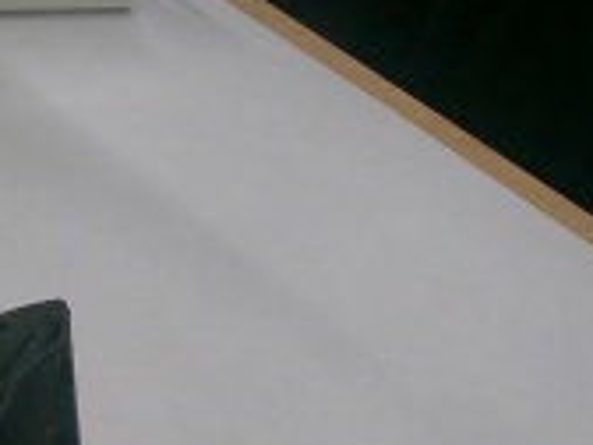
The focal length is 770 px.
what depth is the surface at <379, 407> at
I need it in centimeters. 25.4
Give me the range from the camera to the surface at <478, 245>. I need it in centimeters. 37.8
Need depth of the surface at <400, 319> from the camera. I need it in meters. 0.302
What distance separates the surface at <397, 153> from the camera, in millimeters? 431
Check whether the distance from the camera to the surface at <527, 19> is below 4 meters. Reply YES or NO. YES
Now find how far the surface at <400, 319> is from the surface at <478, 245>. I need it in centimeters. 9.4
